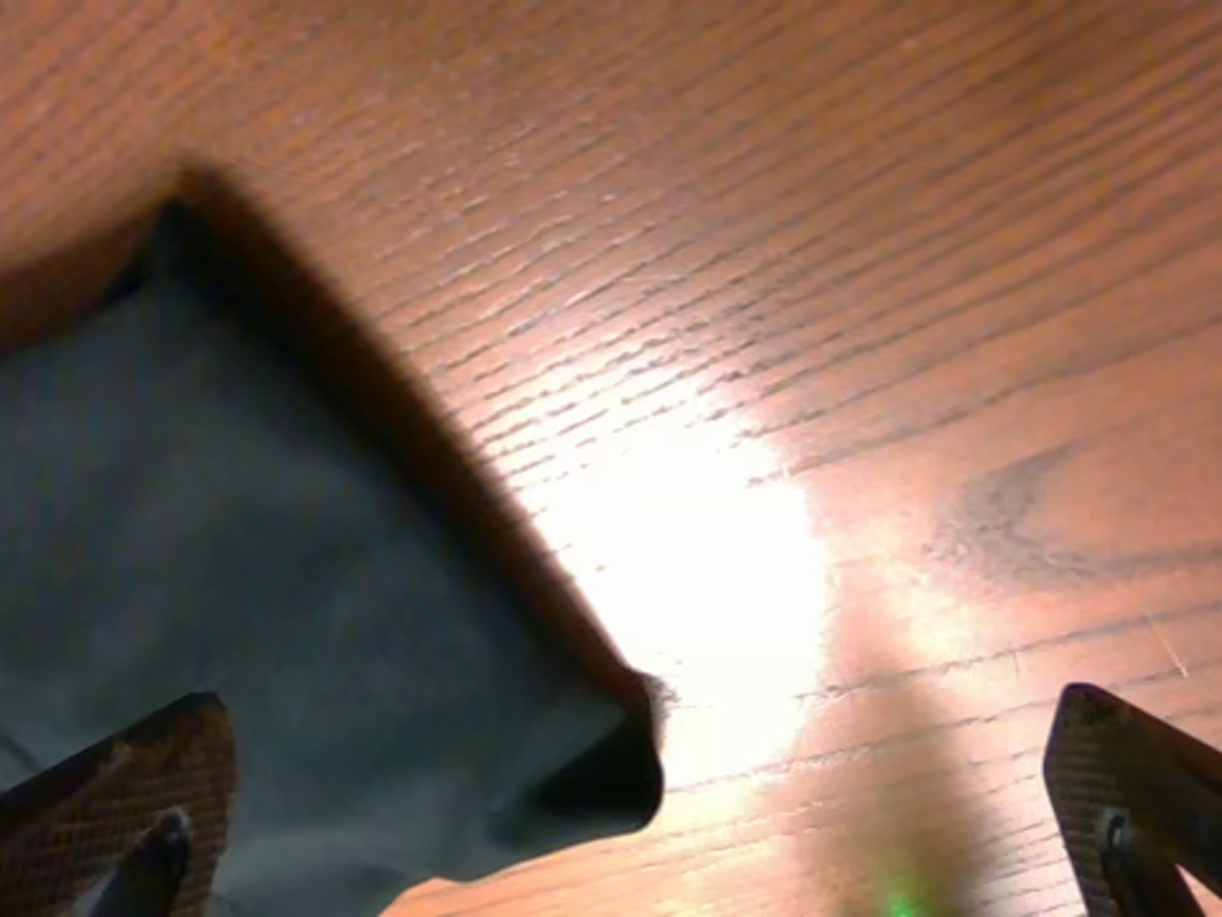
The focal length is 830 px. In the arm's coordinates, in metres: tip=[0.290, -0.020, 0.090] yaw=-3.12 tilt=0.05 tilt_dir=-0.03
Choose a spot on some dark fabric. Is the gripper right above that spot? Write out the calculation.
Dark fabric: pixel (128, 536)
Going straight down, the gripper lands at: (661, 419)
Gap right in the picture ~ -0.132 m
Gap up in the picture ~ -0.031 m
Picture right, in the arm's axes = (cos(yaw), sin(yaw)) = (cos(-3.12), sin(-3.12)) = (-1.000, -0.022)
Picture up, in the arm's axes = (-sin(yaw), cos(yaw)) = (0.022, -1.000)
Move = gap right * picture right + gap up * picture up = -0.132 * (-1.000, -0.022) + (-0.031) * (0.022, -1.000) = (0.131, 0.034) m
Target = tip + move = (0.290, -0.020) + (0.131, 0.034) = (0.421, 0.014) m
Distance to move = sqrt(0.131**2 + 0.034**2) = 0.135 m
Lined up (within 0.02 m)? 0.135 >= 0.02, so no
